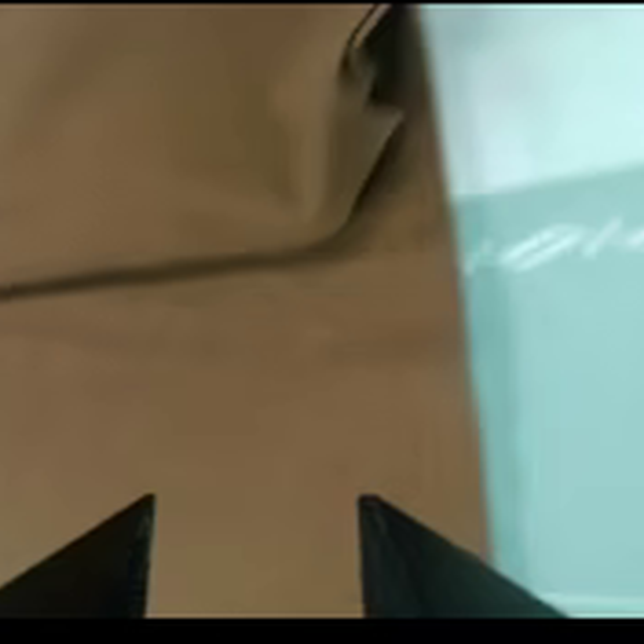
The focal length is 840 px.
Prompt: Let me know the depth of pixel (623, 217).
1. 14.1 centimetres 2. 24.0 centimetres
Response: 2. 24.0 centimetres

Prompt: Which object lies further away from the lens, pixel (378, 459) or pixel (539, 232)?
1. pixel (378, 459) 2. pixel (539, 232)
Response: 1. pixel (378, 459)

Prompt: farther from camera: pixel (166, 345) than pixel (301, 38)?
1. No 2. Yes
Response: 2. Yes

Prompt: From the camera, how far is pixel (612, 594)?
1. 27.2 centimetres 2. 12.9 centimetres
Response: 1. 27.2 centimetres

